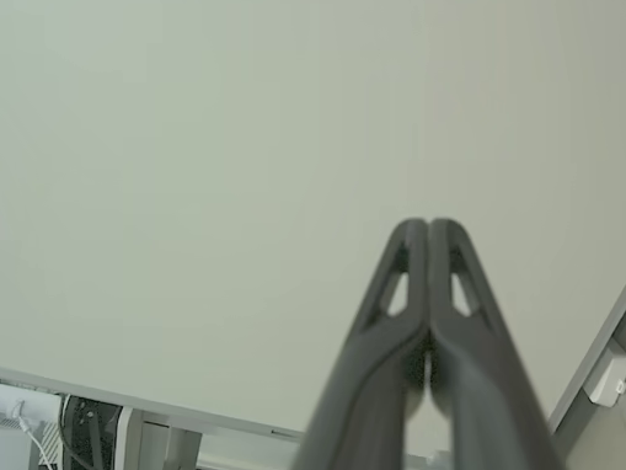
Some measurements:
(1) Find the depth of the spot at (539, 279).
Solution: 82.4 centimetres
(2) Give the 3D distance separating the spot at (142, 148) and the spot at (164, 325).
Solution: 28.1 centimetres
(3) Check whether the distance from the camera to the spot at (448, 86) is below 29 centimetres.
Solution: No
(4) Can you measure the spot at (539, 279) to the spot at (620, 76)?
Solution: 30.6 centimetres
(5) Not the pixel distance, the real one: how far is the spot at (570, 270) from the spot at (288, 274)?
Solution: 39.7 centimetres
